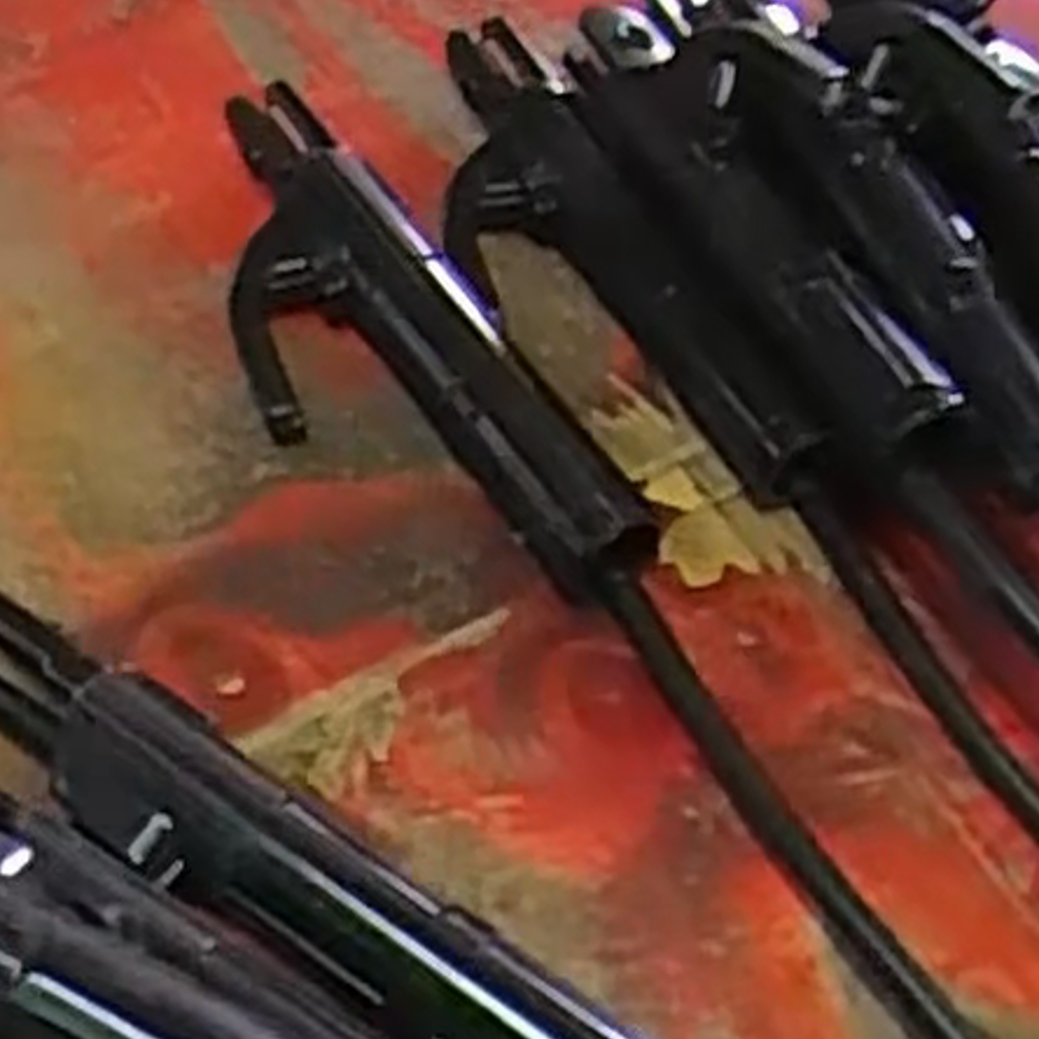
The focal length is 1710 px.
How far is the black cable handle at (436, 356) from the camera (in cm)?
47.2
